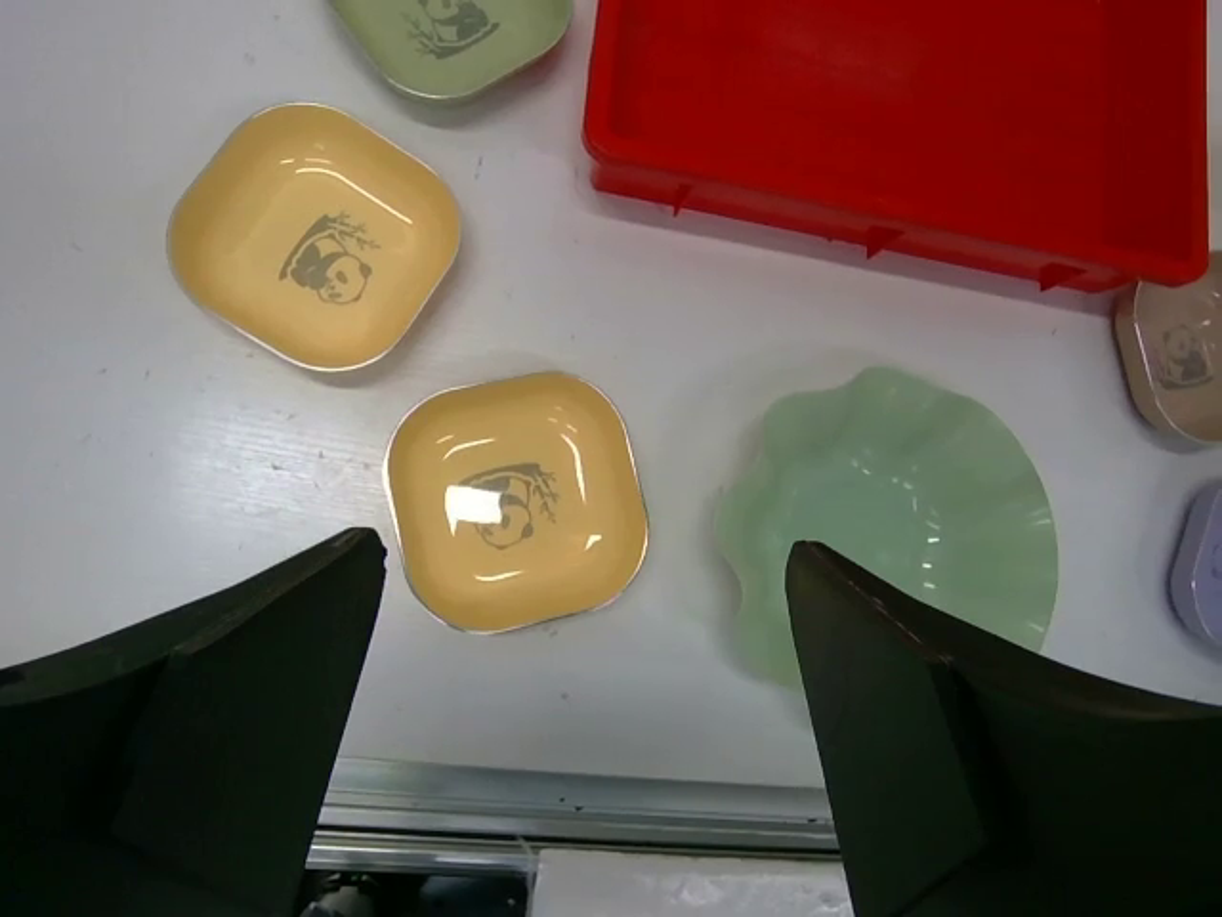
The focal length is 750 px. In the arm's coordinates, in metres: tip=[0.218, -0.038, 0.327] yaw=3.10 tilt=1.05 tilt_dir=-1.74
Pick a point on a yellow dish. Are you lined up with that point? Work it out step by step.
Yellow dish: at (316, 237)
Going straight down, the gripper lands at: (486, 570)
Gap right in the image ≈ -0.110 m
Gap up in the image ≈ 0.199 m
Image right, in the arm's axes = (cos(yaw), sin(yaw)) = (cos(3.10), sin(3.10)) = (-0.999, 0.042)
Image up, in the arm's axes = (-sin(yaw), cos(yaw)) = (-0.042, -0.999)
Move = gap right × image right + gap up × image up = -0.110 × (-0.999, 0.042) + 0.199 × (-0.042, -0.999) = (0.102, -0.203) m
Goal = tip + move = (0.218, -0.038) + (0.102, -0.203) = (0.320, -0.241) m
Distance to move = √(0.102² + (-0.203)²) = 0.227 m
Lined up (within 0.02 m)? 0.227 ≥ 0.02, so no
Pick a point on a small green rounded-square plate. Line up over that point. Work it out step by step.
Small green rounded-square plate: at (440, 48)
Going straight down, the gripper lands at: (486, 570)
Gap right in the image ≈ -0.043 m
Gap up in the image ≈ 0.333 m
Image right, in the arm's axes = (cos(yaw), sin(yaw)) = (cos(3.10), sin(3.10)) = (-0.999, 0.042)
Image up, in the arm's axes = (-sin(yaw), cos(yaw)) = (-0.042, -0.999)
Move = gap right × image right + gap up × image up = -0.043 × (-0.999, 0.042) + 0.333 × (-0.042, -0.999) = (0.029, -0.334) m
Goal = tip + move = (0.218, -0.038) + (0.029, -0.334) = (0.247, -0.372) m
Distance to move = √(0.029² + (-0.334)²) = 0.335 m
Lined up before moving (within 0.02 m)? 0.335 ≥ 0.02, so no
